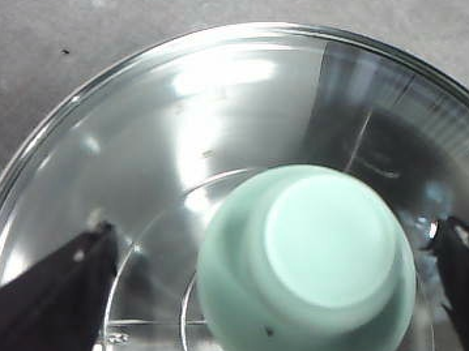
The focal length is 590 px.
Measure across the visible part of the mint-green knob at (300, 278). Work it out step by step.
True size ≈ 4.9 cm
Endpoints: (196, 265), (415, 294)
Size in the image = √((415 − 196)² + (294 − 265)²) = 221 px
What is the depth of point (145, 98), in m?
0.178
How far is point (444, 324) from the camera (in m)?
0.183
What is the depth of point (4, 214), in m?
0.153
